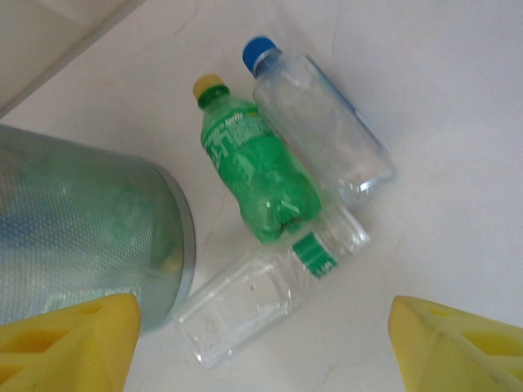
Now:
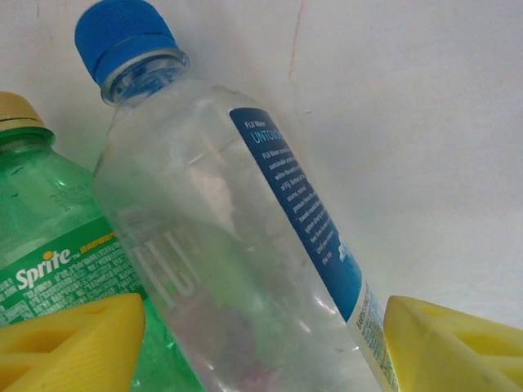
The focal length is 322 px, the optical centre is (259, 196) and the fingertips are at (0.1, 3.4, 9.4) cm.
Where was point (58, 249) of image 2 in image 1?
[238, 112]
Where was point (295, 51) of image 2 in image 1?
[334, 38]
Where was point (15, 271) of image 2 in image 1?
[224, 119]
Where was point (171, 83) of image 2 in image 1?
[277, 59]
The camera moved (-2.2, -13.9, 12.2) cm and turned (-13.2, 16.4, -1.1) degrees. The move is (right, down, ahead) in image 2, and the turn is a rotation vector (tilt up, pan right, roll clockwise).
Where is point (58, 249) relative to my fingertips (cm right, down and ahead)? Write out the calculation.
Same point in image 1: (238, 112)
Lens distortion: small
Without the rotation = (238, 112) rotated by (13.2, -16.4, 1.1) degrees = (136, 15)
Shift in y = 15 - 249 = -234 px
Pixels from centre = 15 - 196 = -181 px
Depth = (focal length · move down - pixels from centre · move ahead) / shift = (322 · (-13.9) - (-181) · 12.2) / (-234) = (-4475.8 - (-2208.2)) / (-234) = -2267.6 / (-234) = 9.7 cm
Right of the camera = (x - centre x) · depth / focal length = (58 - 259) · 9.7 / 322 = -6.1 cm
Down from the camera = (y - centre y) · depth / focal length = (249 - 196) · 9.7 / 322 = 1.6 cm
From the fingertips = (right, down, depth) - fingertips = (-6.1, 1.6, 9.7) - (0.1, 3.4, 9.4) = (-6.2, -1.8, 0.3) cm
Would the fingertips close on that exact spot? no
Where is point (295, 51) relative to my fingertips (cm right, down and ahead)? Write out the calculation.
Same point in image 1: (334, 38)
Lens distortion: small
Without the rotation = (334, 38) rotated by (13.2, -16.4, 1.1) degrees = (249, -61)
Shift in y = -61 - 51 = -112 px
Pixels from centre = -61 - 196 = -257 px
Depth = (focal length · move down - pixels from centre · move ahead) / shift = (322 · (-13.9) - (-257) · 12.2) / (-112) = (-4475.8 - (-3135.4)) / (-112) = -1340.4 / (-112) = 12.0 cm
Right of the camera = (x - centre x) · depth / focal length = (295 - 259) · 12.0 / 322 = 1.3 cm
Down from the camera = (y - centre y) · depth / focal length = (51 - 196) · 12.0 / 322 = -5.4 cm
From the fingertips = (right, down, depth) - fingertips = (1.3, -5.4, 12.0) - (0.1, 3.4, 9.4) = (1.2, -8.8, 2.6) cm
Would the fingertips close on that exact spot? no
